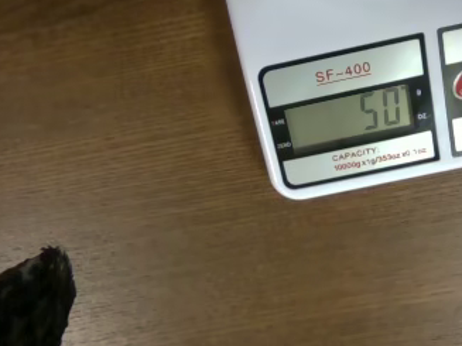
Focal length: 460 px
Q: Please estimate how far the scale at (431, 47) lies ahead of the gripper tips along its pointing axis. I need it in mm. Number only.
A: 108
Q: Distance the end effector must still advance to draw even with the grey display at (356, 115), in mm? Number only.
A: 104
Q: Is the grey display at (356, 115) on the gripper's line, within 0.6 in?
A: no
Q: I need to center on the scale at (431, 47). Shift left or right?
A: right
